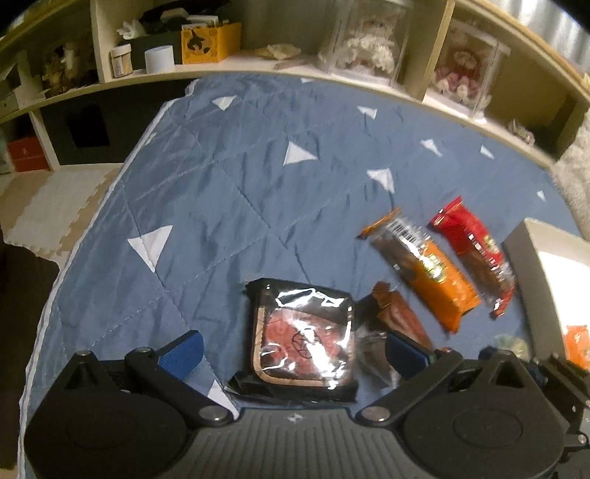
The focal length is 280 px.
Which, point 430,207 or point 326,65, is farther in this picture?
point 326,65

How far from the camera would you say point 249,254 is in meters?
0.21

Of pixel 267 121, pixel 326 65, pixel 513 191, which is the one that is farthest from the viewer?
pixel 326 65

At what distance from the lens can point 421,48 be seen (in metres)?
0.36

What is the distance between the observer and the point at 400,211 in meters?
0.27

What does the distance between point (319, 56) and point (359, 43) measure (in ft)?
0.32

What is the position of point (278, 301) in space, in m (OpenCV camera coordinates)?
(-0.009, 0.021, 0.174)

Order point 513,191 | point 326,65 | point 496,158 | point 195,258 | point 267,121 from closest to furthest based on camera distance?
point 195,258 < point 267,121 < point 513,191 < point 496,158 < point 326,65

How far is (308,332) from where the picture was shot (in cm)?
16.9

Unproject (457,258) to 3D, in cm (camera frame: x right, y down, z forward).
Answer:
(17.7, -1.2, 26.0)

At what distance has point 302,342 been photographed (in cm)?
16.5

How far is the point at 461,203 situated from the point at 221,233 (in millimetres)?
264

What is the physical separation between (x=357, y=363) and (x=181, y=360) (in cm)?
12.5

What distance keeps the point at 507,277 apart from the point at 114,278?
14.54 inches

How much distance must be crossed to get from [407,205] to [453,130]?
11.11 inches

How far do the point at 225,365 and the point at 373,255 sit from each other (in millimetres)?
154

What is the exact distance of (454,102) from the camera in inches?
17.45

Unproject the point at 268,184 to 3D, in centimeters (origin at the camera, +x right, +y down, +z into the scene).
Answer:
(-2.4, -8.2, 25.6)

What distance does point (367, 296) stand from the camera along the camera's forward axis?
0.22m

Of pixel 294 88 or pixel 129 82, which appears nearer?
pixel 294 88

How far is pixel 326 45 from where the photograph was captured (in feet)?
1.33

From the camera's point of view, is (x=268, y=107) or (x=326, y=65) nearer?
(x=268, y=107)

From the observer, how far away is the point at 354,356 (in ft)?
0.55
